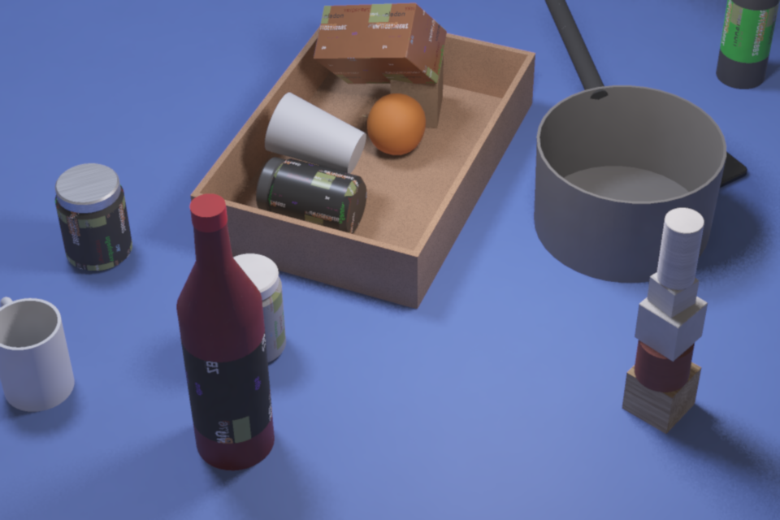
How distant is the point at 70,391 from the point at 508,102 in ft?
1.95

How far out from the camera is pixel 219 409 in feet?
4.68

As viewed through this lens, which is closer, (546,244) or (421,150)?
(546,244)

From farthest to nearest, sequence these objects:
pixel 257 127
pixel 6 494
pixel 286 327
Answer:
pixel 257 127 > pixel 286 327 > pixel 6 494

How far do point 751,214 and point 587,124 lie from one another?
8.24 inches

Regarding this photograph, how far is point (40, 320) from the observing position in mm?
1549

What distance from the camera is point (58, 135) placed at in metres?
1.86

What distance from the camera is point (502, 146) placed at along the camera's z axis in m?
1.81

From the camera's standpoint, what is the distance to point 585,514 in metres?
1.44

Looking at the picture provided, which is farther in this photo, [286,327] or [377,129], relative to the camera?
[377,129]

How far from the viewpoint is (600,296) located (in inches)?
65.10

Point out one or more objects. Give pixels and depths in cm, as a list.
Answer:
- mug (36, 365): 150.0 cm
- block (669, 328): 142.9 cm

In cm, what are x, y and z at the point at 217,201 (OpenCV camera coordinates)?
(-14.5, -4.9, 131.1)

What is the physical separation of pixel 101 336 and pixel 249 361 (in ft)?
0.92

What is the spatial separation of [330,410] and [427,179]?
36.2 cm

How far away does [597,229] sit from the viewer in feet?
5.33

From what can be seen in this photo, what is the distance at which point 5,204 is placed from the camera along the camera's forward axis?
1.77 m

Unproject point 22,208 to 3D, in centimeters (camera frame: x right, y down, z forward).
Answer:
(-41.5, -5.8, 176.5)
